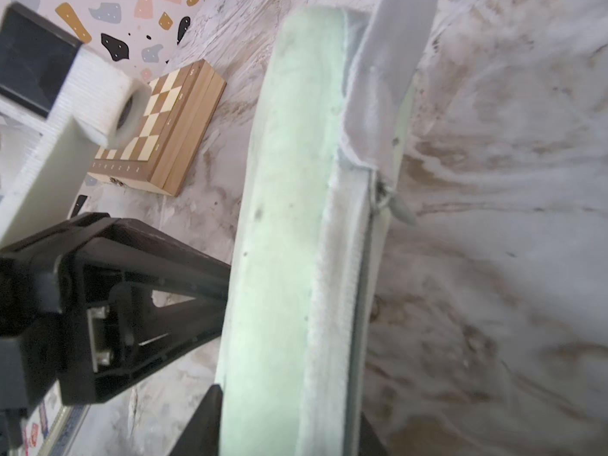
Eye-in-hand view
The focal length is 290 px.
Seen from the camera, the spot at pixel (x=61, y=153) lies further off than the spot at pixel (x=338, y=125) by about 0.039 metres.
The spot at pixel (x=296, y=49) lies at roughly 0.074 metres from the camera.
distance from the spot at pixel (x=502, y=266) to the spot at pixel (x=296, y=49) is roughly 0.098 metres
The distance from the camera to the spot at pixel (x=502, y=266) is 0.111 metres.
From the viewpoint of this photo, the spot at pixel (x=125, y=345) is 0.115 metres away.
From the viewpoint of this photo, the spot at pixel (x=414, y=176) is 0.142 metres away.
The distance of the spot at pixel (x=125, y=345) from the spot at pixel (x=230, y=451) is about 0.080 metres.
